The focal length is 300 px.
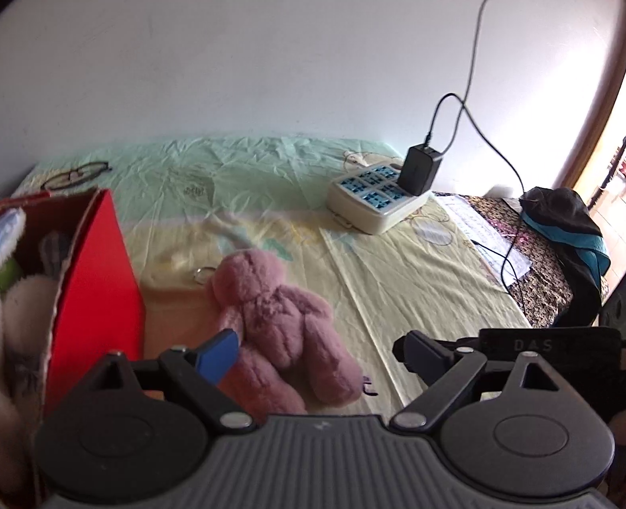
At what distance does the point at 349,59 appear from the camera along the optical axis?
47.0 cm

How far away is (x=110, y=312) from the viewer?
148 mm

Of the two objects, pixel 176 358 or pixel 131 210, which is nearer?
pixel 176 358

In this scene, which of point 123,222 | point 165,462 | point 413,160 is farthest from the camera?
point 413,160

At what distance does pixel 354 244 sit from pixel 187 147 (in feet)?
1.124

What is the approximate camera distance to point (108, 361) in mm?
77

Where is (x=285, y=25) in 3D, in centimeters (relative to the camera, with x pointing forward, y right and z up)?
(39.6, -5.2, 39.3)

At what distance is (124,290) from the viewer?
18.2 cm

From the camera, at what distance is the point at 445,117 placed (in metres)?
0.607

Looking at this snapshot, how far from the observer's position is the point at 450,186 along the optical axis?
77.4 cm

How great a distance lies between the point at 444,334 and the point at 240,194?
0.995ft

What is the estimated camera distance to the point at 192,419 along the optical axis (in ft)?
0.188

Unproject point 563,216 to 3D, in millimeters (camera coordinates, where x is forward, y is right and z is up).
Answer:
(690, 796, 130)

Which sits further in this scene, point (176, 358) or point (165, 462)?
point (176, 358)

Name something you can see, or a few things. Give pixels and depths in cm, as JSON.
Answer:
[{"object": "white power strip", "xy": [375, 200], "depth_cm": 37.1}, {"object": "red box", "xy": [96, 275], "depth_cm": 13.2}, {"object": "dark bag", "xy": [563, 219], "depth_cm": 68.1}, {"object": "pink plush bear", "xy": [276, 319], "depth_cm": 20.7}, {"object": "black charger", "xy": [421, 170], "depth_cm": 37.3}]

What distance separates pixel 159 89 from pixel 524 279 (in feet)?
2.815

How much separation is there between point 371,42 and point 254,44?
21.6cm

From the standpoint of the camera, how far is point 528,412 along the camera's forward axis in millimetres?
51
